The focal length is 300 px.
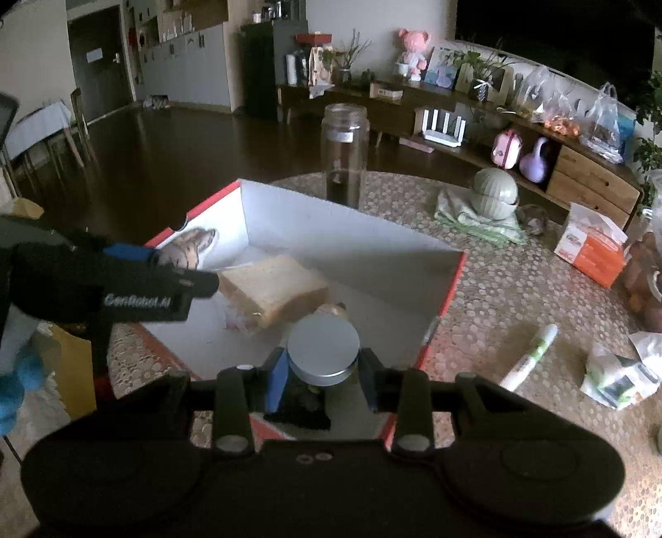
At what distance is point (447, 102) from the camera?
58.49 inches

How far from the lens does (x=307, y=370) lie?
13.8cm

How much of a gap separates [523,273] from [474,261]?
0.084 m

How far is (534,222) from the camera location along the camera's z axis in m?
0.456

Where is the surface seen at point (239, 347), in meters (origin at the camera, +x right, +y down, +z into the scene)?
(-0.090, 0.069, 0.315)

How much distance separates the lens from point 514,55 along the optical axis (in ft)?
3.629

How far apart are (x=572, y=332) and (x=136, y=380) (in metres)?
0.549

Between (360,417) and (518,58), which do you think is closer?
(360,417)

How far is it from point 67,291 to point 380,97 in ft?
6.535

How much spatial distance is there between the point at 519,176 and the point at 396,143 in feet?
2.847

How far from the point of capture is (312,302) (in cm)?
32.8

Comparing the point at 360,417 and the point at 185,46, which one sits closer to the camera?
the point at 360,417

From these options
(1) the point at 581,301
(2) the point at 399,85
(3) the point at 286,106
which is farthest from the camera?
(3) the point at 286,106

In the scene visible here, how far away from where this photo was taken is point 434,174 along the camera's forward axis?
1.624m

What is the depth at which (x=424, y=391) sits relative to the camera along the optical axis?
79 mm

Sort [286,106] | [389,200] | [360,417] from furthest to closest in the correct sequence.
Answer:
[286,106], [389,200], [360,417]

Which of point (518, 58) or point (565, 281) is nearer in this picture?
point (565, 281)

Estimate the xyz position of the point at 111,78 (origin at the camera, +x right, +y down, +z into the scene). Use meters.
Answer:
(-3.207, -3.092, 3.048)

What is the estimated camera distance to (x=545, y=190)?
1.256 m

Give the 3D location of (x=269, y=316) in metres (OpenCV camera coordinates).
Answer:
(-0.050, 0.031, 0.284)

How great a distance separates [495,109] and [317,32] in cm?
155.1

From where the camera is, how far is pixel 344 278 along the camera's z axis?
14.53 inches

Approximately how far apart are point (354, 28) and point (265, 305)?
2337mm
